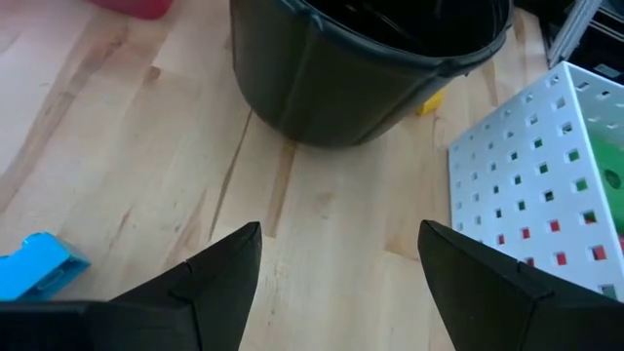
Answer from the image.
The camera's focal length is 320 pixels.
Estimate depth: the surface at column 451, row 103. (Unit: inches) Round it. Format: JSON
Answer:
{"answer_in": 14}
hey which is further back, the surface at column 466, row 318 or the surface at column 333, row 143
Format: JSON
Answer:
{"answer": "surface at column 333, row 143"}
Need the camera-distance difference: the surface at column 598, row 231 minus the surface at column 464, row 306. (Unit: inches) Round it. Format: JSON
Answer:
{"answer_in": 3}
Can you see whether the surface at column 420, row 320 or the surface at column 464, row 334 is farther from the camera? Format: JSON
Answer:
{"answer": "surface at column 420, row 320"}
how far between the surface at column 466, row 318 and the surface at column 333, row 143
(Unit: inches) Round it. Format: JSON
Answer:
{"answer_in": 7}
